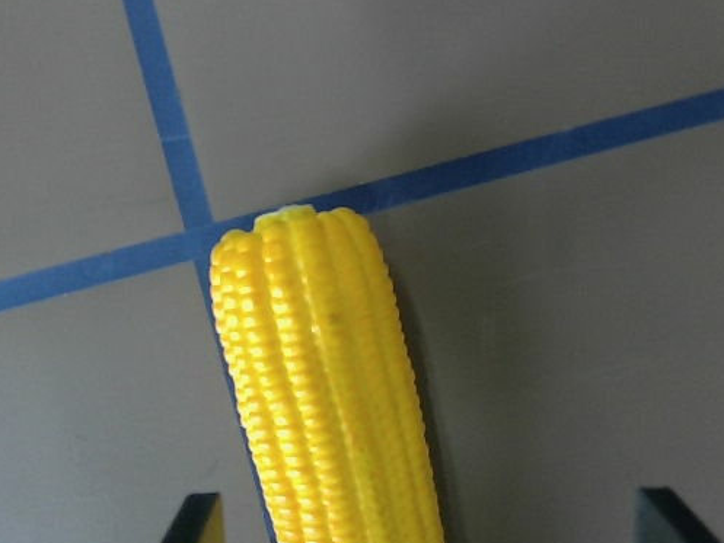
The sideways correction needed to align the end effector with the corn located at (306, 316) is 2.9 centimetres to the left.
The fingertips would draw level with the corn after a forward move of 2.2 centimetres.
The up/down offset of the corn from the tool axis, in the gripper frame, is 4.2 centimetres up.
